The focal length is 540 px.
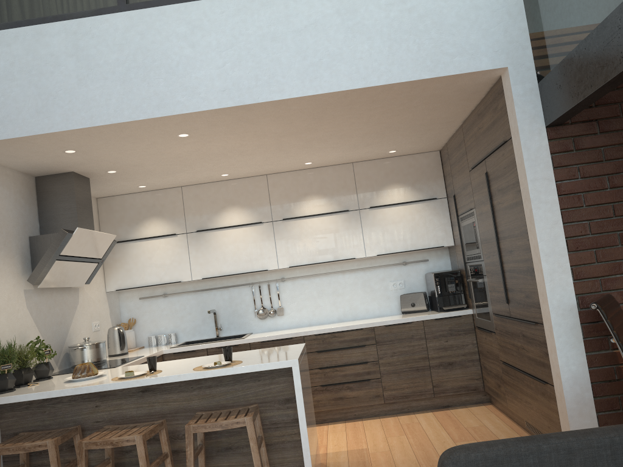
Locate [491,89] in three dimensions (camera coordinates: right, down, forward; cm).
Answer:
(119, -95, 357)

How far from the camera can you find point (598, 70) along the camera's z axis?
2524 mm

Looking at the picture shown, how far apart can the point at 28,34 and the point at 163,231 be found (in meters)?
2.34

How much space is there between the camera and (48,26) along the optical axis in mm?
3377

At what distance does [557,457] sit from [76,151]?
342 cm

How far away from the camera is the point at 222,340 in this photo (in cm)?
500

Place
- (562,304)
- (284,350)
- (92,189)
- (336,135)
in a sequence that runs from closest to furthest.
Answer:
(562,304) < (284,350) < (336,135) < (92,189)

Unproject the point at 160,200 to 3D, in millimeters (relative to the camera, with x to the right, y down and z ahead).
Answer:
(-1507, -324, 5377)

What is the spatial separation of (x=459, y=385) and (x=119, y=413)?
293cm

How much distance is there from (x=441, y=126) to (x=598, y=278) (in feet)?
5.99

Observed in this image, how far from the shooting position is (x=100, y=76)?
3.33 m

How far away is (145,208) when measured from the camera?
538 centimetres

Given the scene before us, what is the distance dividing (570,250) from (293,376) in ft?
5.77

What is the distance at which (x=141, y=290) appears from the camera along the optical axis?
5631 millimetres

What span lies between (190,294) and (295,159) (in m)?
1.85

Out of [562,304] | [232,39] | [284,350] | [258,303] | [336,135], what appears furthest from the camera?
[258,303]

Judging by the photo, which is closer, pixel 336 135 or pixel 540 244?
pixel 540 244

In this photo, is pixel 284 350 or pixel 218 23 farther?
pixel 284 350

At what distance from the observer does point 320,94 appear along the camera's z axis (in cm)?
328

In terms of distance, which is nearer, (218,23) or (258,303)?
(218,23)

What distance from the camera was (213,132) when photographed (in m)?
3.76

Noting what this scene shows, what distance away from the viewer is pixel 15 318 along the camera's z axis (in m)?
3.78

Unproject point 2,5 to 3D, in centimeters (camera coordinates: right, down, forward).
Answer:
(-198, -146, 345)
